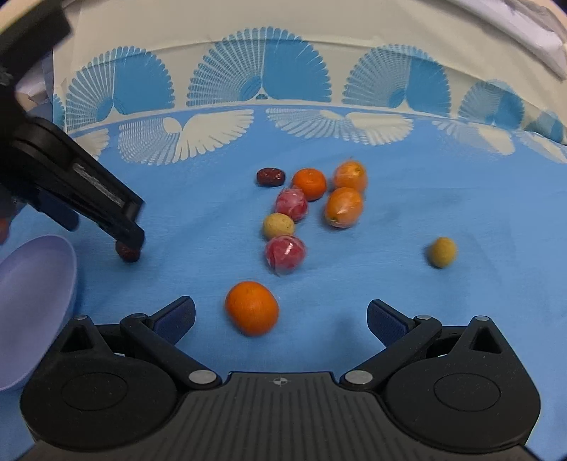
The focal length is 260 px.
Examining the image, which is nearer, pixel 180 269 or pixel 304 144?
pixel 180 269

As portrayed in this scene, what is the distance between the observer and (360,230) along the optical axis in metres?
0.243

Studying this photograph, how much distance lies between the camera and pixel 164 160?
36.9cm

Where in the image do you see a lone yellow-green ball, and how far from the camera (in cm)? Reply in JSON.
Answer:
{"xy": [441, 251], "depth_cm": 20.0}

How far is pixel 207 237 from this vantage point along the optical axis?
0.808ft

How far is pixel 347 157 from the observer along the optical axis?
0.338m

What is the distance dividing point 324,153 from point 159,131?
1.028ft

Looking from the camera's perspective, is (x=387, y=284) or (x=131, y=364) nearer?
(x=131, y=364)

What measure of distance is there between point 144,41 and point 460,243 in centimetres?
60.9

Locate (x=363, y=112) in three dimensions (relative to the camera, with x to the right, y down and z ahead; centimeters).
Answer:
(16.1, -24.5, 46.5)

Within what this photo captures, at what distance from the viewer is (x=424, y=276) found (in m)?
0.199

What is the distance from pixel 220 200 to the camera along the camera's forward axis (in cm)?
28.7

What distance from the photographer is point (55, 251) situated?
21.5cm

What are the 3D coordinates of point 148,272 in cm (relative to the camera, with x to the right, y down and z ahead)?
(-12.2, 3.2, 21.9)

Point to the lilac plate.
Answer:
(38, 279)

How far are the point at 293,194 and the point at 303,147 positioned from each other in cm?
14.5

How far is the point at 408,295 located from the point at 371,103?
0.437 m

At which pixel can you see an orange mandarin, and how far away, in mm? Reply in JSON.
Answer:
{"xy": [251, 307], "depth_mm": 162}

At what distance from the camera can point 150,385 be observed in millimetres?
49

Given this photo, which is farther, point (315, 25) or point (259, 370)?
point (315, 25)
